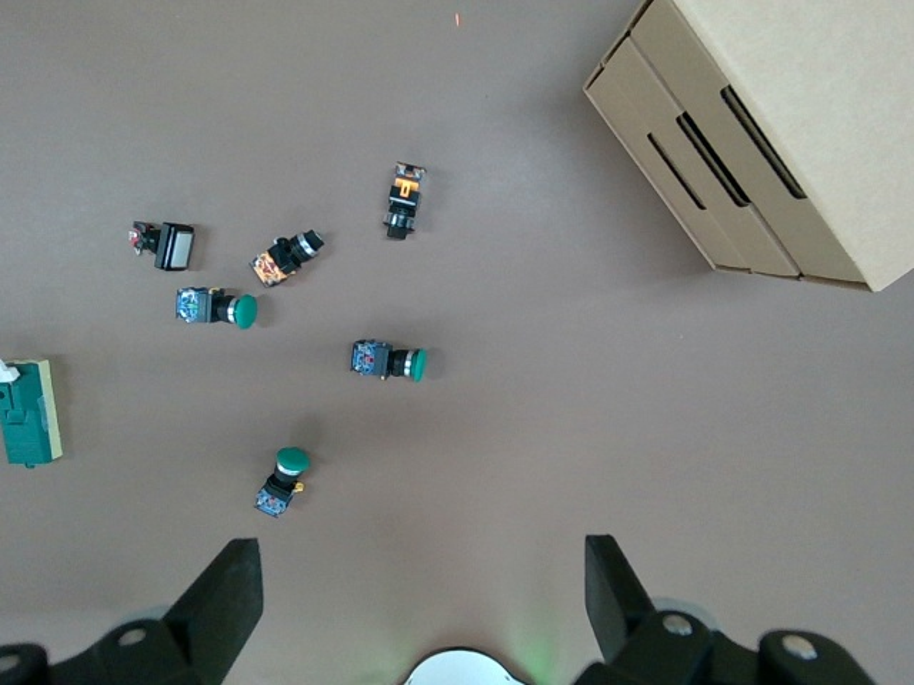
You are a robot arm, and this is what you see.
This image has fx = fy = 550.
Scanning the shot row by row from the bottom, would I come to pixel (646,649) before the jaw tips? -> Yep
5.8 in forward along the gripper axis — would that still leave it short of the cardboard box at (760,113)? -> Yep
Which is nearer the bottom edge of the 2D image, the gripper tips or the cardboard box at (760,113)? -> The gripper tips
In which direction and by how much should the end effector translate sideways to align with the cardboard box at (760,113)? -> 0.198 m right
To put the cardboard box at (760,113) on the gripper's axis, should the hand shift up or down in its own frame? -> Up
